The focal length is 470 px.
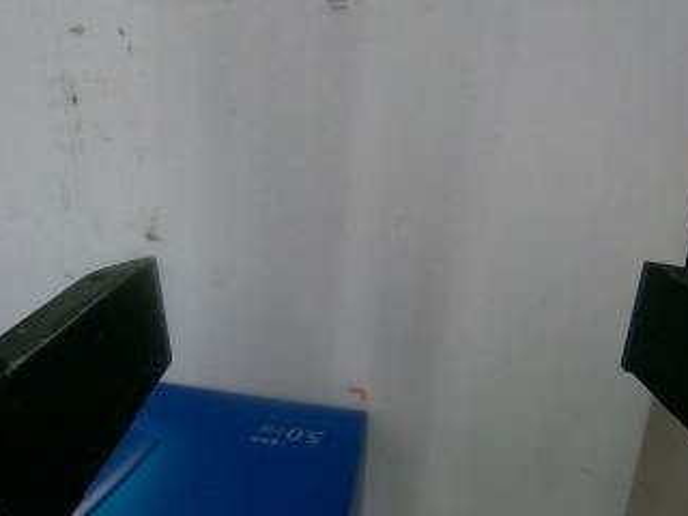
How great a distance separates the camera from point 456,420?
0.801 feet

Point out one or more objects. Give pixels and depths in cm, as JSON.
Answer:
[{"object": "blue box", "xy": [237, 456], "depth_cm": 21.1}]

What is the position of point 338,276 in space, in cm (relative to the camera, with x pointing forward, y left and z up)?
(23.3, 0.3, -0.9)

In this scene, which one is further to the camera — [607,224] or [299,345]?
[299,345]

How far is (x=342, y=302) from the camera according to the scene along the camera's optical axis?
0.237m

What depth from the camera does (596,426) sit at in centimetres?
23.4

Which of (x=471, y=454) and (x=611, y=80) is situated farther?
(x=471, y=454)

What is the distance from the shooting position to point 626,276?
213 mm

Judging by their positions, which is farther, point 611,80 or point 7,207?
point 7,207

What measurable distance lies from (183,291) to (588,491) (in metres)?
0.239

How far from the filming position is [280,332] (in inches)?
9.68

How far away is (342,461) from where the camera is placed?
211mm

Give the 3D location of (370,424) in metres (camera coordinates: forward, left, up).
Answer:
(0.252, -0.015, -0.090)

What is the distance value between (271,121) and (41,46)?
0.120m

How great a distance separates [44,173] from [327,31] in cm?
16.4

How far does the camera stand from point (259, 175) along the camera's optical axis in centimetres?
22.7

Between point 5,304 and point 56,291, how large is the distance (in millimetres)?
36

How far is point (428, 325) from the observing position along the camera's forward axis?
0.233 metres
